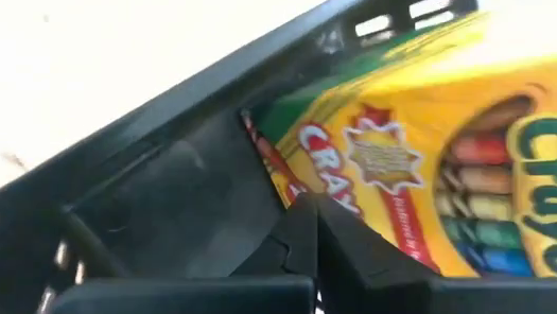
The camera sees the crayon box at (457, 168) at a depth of 8 centimeters.
Seen from the camera, the spot at pixel (247, 41) lies at a depth of 12 centimeters.
Going straight from the crayon box at (457, 168) to the spot at pixel (309, 214) covers 4 centimeters.
Measured from the camera, the spot at pixel (52, 126) is 9 centimeters away.
The spot at pixel (309, 214) lies at roughly 9 centimeters from the camera.
The spot at pixel (552, 152) and the spot at pixel (502, 126) are 1 centimeter apart.
The camera is separated from the spot at pixel (552, 152) by 6 centimeters.
Checking the spot at pixel (502, 126) against the spot at pixel (263, 15), the one with less depth is the spot at pixel (502, 126).
